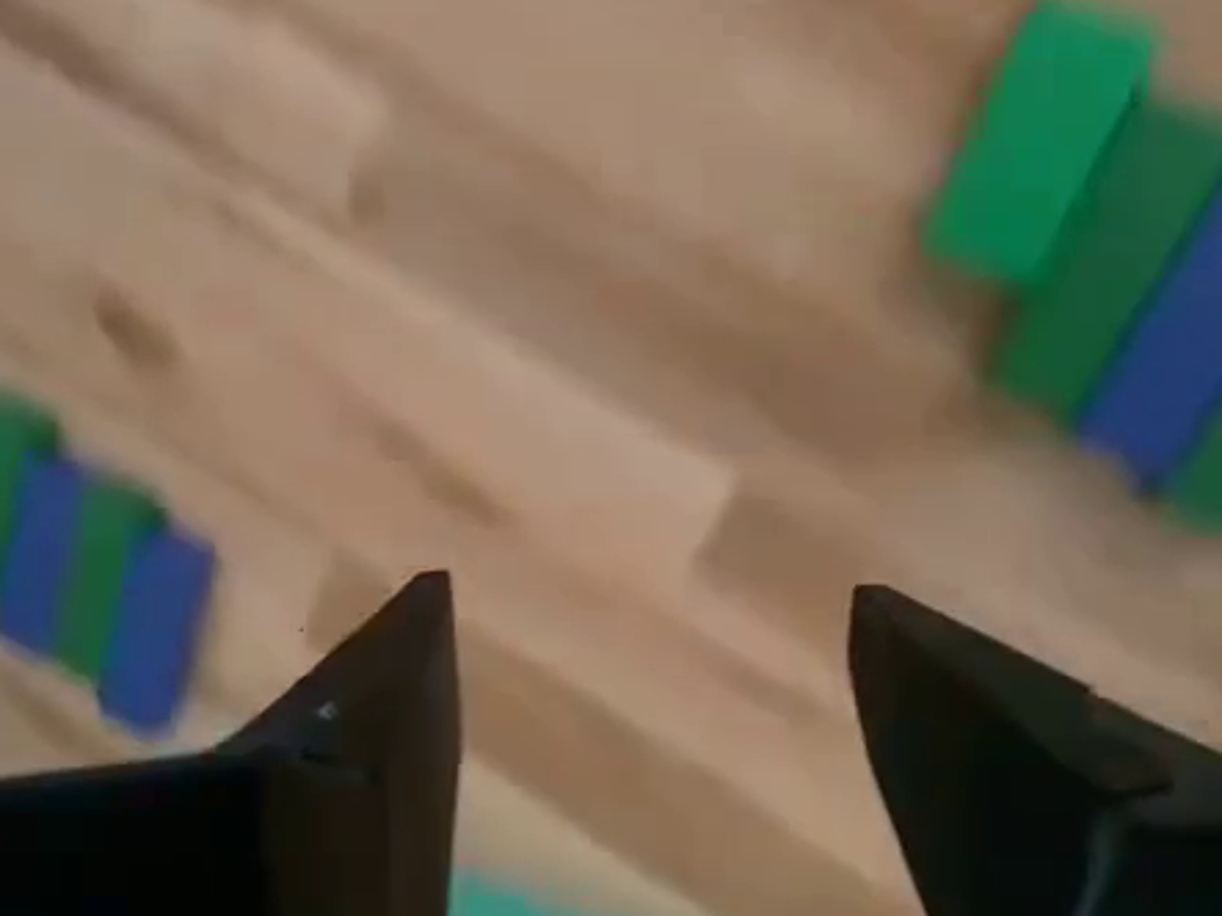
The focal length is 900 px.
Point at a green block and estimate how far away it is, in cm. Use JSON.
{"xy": [1074, 67], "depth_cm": 19.9}
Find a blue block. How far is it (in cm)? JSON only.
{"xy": [45, 520], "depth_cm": 31.4}
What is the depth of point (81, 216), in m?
0.296
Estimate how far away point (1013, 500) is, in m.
0.235
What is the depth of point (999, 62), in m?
0.215
